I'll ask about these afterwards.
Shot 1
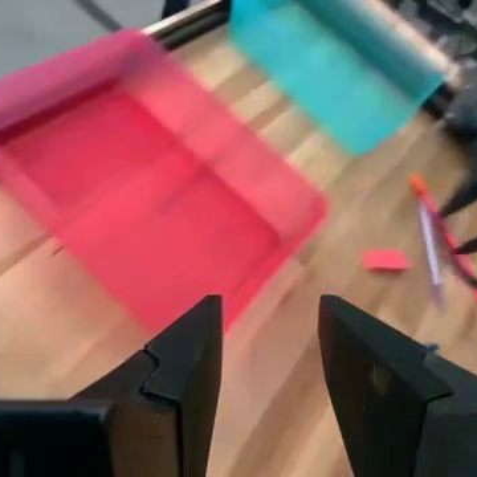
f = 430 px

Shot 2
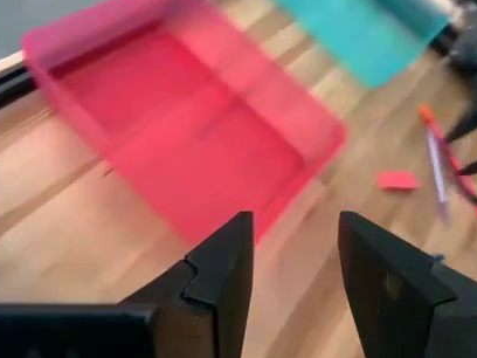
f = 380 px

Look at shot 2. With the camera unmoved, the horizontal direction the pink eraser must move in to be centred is left.
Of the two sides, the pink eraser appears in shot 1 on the right.
